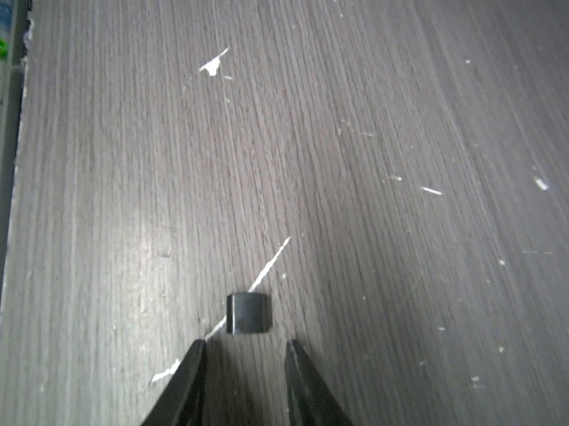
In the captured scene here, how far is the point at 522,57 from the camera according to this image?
0.522 feet

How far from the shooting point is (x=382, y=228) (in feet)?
0.394

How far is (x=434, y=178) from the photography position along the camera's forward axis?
131mm

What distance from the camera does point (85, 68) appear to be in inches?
4.47

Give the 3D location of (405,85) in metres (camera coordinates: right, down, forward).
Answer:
(0.065, -0.065, 0.142)

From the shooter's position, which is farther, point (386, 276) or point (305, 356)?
point (386, 276)

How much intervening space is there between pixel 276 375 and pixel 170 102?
0.129 meters

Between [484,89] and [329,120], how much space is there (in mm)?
90

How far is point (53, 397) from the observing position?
0.080m

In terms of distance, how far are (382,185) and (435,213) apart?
2.8cm

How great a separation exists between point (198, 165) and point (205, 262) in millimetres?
44

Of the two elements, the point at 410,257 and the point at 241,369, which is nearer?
the point at 241,369

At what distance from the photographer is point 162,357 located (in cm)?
9.1

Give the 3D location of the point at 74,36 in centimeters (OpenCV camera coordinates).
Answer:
(-11.5, -9.1, 11.7)

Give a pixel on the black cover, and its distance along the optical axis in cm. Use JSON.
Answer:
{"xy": [250, 313], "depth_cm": 9.4}

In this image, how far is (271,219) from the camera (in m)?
0.112

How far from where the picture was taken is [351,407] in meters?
0.099

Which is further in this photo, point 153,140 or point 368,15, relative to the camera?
point 368,15
